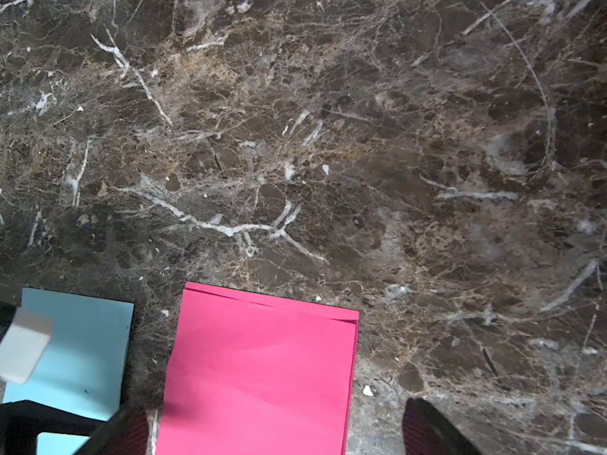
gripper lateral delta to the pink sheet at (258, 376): 1 centimeter left
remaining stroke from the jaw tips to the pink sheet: 11 centimeters
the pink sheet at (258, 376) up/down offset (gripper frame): down 11 centimeters
